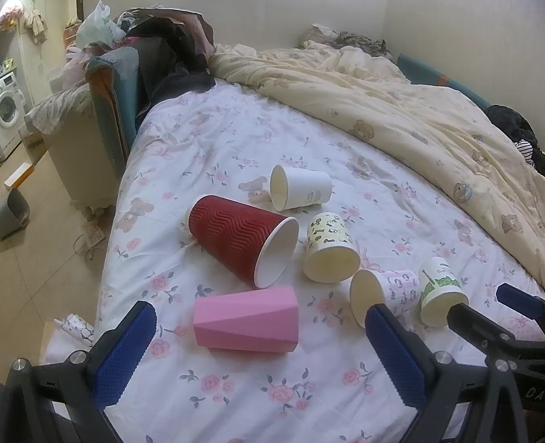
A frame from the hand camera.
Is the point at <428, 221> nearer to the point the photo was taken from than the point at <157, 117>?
yes

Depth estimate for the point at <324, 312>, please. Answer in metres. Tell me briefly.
Roughly 0.278 metres from the viewpoint.

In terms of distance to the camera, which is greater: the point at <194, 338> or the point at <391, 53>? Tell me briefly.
That's the point at <391, 53>.

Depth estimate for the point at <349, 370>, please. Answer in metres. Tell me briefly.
Around 0.226 metres.

